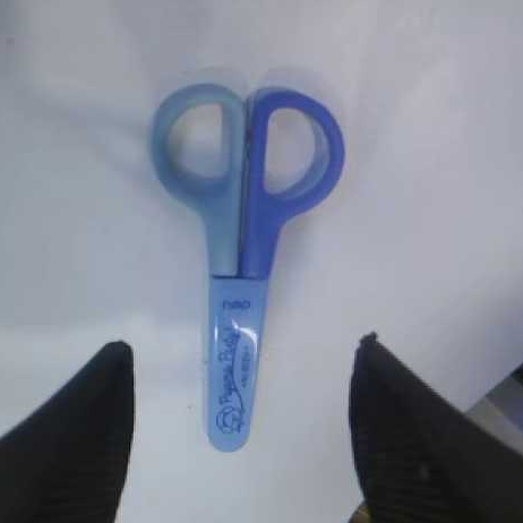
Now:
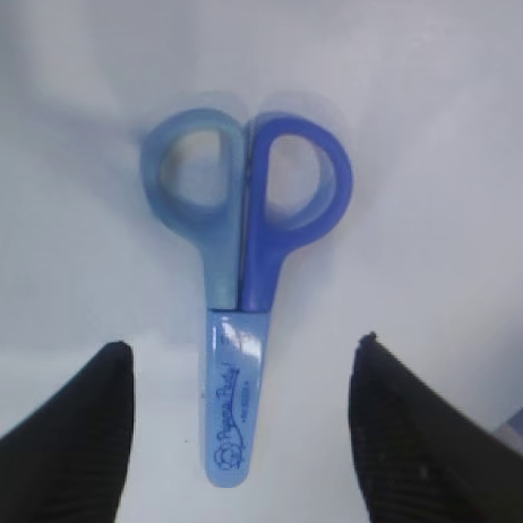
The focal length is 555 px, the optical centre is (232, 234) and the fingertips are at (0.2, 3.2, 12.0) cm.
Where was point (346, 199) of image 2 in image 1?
[339, 170]
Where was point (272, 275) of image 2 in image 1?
[270, 242]
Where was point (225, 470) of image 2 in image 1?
[227, 433]
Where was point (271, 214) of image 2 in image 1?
[269, 185]
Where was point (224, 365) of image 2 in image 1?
[226, 329]
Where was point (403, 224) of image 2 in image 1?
[392, 195]
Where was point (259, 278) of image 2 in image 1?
[259, 245]
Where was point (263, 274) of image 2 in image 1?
[262, 241]
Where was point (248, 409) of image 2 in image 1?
[248, 374]
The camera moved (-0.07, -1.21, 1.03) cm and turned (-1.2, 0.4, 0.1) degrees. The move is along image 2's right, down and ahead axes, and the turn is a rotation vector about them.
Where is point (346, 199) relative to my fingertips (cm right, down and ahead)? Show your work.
Match in image 1: (339, 170)
Lens distortion: small
Corrected for the turn = (339, 170) rotated by (1.2, -0.4, -0.1) degrees = (335, 158)
Shift in y = 158 - 199 = -41 px
Pixels from centre = 158 - 234 = -76 px
Depth = (focal length * move down - pixels from centre * move ahead) / shift = (555 * (-1.21) - (-76) * 1.03) / (-41) = (-671.55 - (-78.28)) / (-41) = -593.27 / (-41) = 14.5 cm
Right of the camera = (x - centre x) * depth / focal length = (346 - 232) * 14.5 / 555 = 3.0 cm
Down from the camera = (y - centre y) * depth / focal length = (199 - 234) * 14.5 / 555 = -0.9 cm
Offset = (right, down, depth) - fingertips = (3.0, -0.9, 14.5) - (0.2, 3.2, 12.0) = (2.8, -4.1, 2.5) cm
Is that point where the fingertips would close? no
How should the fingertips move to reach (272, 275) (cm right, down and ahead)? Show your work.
Match in image 1: (270, 242)
Lens distortion: small
Corrected for the turn = (270, 242) rotated by (1.2, -0.4, -0.1) degrees = (266, 230)
Shift in y = 230 - 275 = -45 px
Pixels from centre = 230 - 234 = -4 px
Depth = (focal length * move down - pixels from centre * move ahead) / shift = (555 * (-1.21) - (-4) * 1.03) / (-45) = (-671.55 - (-4.12)) / (-45) = -667.43 / (-45) = 14.8 cm
Right of the camera = (x - centre x) * depth / focal length = (272 - 232) * 14.8 / 555 = 1.1 cm
Down from the camera = (y - centre y) * depth / focal length = (275 - 234) * 14.8 / 555 = 1.1 cm
Offset = (right, down, depth) - fingertips = (1.1, 1.1, 14.8) - (0.2, 3.2, 12.0) = (0.9, -2.1, 2.8) cm
Is that point where the fingertips would close? no
